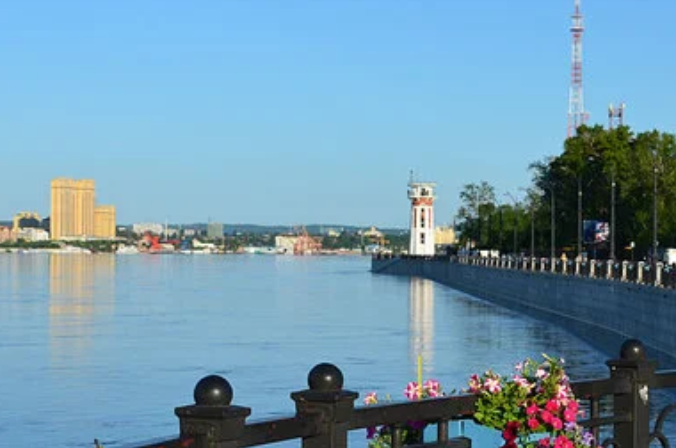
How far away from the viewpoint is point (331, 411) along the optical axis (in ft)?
16.3

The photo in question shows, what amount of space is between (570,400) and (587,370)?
45912mm

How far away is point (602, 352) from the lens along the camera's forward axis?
6170 centimetres

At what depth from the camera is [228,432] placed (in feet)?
15.0

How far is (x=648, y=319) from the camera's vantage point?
6080cm

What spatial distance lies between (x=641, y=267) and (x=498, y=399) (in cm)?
6400

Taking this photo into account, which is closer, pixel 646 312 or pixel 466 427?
pixel 466 427

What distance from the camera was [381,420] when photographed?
531cm

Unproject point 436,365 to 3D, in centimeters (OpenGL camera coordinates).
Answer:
(351, -503, -5331)

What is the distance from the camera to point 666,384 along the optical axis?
6.74 meters

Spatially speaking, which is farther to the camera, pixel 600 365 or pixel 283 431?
pixel 600 365

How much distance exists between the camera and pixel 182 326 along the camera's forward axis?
7889cm

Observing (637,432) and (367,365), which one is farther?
(367,365)

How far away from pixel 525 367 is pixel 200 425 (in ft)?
6.02

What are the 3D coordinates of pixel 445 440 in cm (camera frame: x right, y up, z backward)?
(41, -81, -565)

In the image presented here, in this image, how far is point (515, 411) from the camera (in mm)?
5741

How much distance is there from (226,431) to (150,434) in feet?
96.9

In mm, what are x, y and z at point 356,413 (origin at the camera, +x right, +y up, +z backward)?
(64, -649, -5138)

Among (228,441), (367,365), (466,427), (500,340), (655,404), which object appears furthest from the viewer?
(500,340)

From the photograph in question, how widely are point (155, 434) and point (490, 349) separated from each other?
31487 mm

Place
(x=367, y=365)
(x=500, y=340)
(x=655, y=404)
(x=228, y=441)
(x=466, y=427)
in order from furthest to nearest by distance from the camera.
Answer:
1. (x=500, y=340)
2. (x=367, y=365)
3. (x=655, y=404)
4. (x=466, y=427)
5. (x=228, y=441)

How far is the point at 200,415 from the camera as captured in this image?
14.9ft

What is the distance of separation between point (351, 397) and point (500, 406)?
94cm
